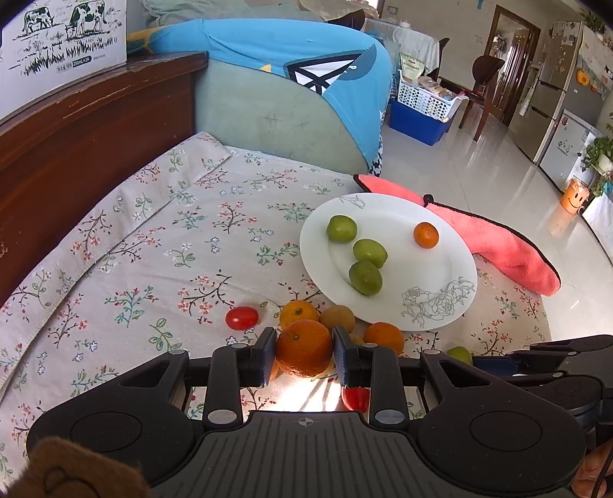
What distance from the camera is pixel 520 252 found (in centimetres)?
31.5

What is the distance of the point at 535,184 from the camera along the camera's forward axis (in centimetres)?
169.7

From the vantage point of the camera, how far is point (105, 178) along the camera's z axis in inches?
10.73

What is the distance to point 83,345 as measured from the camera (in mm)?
190

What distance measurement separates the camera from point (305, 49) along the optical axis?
327mm

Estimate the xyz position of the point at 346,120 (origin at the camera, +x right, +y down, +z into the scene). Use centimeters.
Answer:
(5.9, -21.7, 38.8)

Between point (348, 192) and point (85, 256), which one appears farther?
point (348, 192)

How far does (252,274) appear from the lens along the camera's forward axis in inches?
10.69

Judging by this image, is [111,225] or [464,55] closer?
[111,225]

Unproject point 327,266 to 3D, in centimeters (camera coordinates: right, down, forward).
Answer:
(2.0, 0.2, 28.3)

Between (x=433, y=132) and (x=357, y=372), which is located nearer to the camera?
(x=357, y=372)

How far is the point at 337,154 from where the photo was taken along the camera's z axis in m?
0.436

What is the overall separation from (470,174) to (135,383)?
5.753 feet

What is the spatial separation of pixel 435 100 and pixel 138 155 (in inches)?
65.03

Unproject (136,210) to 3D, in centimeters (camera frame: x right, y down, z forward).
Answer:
(-20.7, -6.6, 30.1)

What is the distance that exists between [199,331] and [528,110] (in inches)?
148.80

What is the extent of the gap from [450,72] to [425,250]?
12.907ft

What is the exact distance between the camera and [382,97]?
1.207 ft

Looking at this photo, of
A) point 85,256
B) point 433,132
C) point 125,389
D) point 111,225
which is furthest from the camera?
point 433,132

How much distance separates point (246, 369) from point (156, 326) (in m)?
0.160

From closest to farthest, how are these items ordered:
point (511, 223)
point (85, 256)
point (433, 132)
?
point (85, 256)
point (511, 223)
point (433, 132)

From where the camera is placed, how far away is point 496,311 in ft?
0.936
